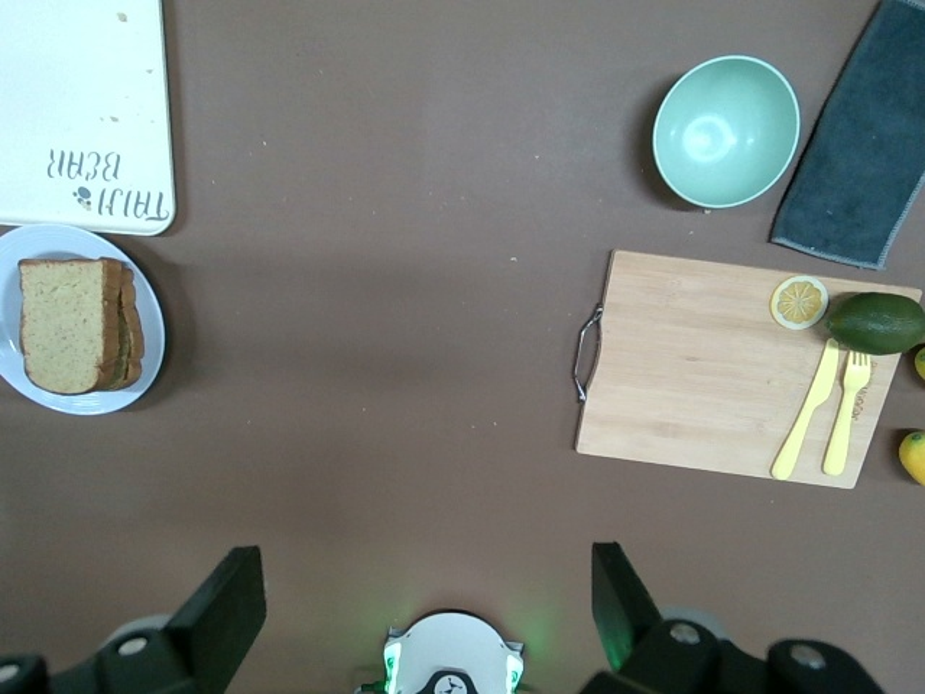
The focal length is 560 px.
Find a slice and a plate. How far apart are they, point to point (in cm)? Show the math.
Slice: pixel (68, 326), depth ≈ 58.2 cm
Plate: pixel (52, 242), depth ≈ 61.2 cm
Gap in the image plane ≈ 10.2 cm
Depth gap = 61.2 - 58.2 = 3.0 cm
Distance = sqrt(gap in the image plane^2 + depth gap^2) = sqrt(10.2^2 + 3.0^2) = 10.6 cm
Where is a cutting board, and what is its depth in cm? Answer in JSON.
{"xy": [698, 386], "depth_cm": 62.7}
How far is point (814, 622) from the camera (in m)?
0.712
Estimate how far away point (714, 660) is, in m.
0.097
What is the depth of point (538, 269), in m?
0.613
